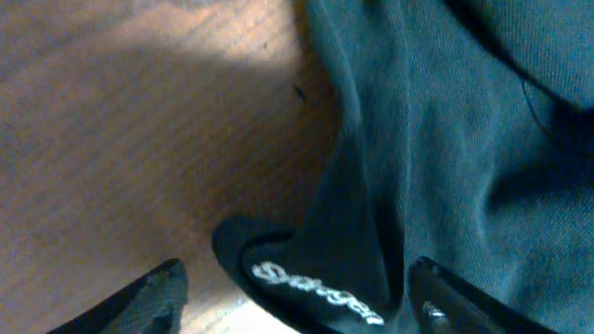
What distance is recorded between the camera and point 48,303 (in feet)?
0.316

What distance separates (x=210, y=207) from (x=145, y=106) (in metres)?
0.039

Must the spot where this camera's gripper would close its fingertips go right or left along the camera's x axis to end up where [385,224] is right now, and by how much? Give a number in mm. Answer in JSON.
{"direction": "right", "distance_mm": 29}

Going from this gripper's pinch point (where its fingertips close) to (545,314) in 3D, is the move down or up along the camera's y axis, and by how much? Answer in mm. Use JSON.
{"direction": "down", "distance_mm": 20}

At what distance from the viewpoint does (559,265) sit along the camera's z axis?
0.354 ft

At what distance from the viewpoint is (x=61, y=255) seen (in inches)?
3.76

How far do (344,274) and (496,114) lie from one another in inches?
3.07

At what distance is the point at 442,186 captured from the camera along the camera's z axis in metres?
0.104

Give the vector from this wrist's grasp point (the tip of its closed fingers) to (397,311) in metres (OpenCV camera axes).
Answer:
(0.034, 0.014, 0.005)

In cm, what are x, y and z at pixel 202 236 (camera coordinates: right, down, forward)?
(-3.3, 2.4, 10.3)

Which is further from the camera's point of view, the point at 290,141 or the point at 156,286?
the point at 290,141

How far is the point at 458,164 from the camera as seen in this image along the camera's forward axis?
0.104m

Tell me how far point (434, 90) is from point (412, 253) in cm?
5.7

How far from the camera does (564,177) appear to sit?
0.362 ft

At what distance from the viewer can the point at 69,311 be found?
98 mm

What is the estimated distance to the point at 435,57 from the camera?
0.336 feet

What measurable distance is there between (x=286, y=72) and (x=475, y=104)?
0.219 ft

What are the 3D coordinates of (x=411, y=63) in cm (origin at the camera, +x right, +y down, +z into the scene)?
(3.8, -3.5, 10.1)

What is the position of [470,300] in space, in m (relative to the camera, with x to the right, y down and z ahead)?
(0.040, 0.031, 0.070)

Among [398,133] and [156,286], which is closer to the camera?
[156,286]

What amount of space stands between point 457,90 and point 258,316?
107 millimetres

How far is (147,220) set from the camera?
0.099 m

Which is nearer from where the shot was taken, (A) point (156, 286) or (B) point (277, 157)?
(A) point (156, 286)

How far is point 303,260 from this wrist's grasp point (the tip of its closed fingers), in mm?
9

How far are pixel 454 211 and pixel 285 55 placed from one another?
0.258 ft
